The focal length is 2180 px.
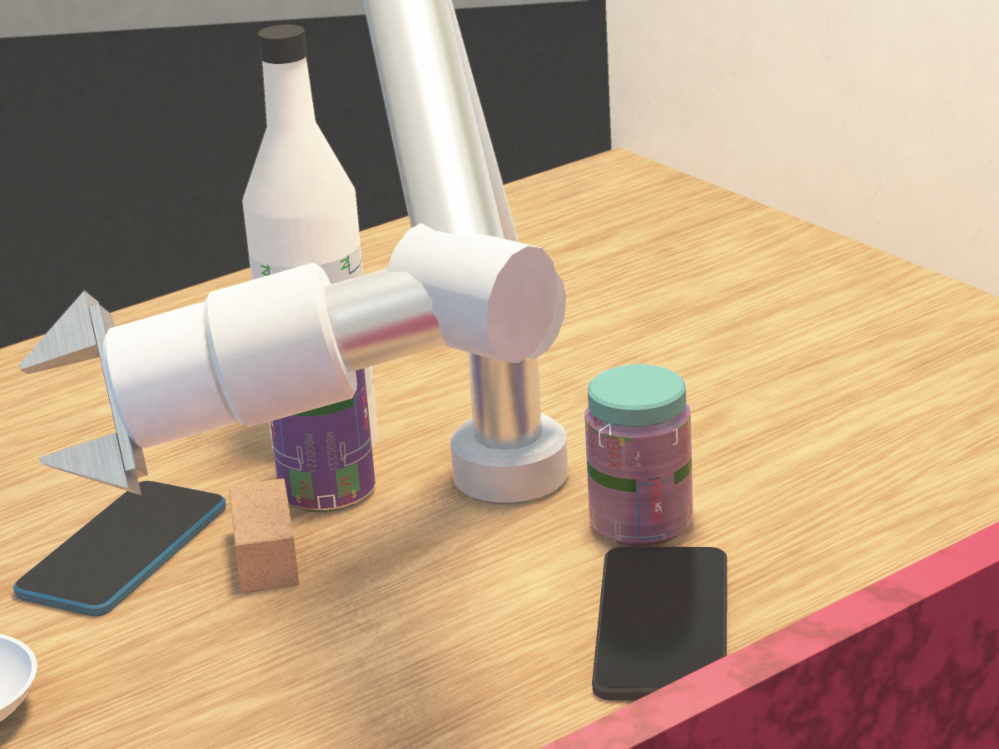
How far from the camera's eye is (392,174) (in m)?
3.780

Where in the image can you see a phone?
(119, 548)

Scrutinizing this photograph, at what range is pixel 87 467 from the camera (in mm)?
1092

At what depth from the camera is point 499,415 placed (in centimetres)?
143.7

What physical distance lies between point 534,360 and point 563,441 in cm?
6.3

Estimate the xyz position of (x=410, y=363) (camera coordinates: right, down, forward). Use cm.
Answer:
(-6.8, -0.9, 165.5)

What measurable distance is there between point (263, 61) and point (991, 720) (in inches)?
29.05

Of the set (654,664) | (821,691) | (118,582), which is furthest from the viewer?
(118,582)

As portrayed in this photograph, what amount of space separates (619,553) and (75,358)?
1.336 ft

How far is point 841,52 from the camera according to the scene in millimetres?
1759

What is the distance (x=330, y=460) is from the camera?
1.437 meters

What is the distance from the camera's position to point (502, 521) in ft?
4.702

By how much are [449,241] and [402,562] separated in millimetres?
365

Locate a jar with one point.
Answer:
[638,454]

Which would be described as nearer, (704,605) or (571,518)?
(704,605)

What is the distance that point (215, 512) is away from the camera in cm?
145.5

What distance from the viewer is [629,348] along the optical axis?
1656 millimetres

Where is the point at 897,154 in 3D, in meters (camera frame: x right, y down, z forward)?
(0.318, -0.176, 1.742)

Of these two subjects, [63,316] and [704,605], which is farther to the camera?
[704,605]
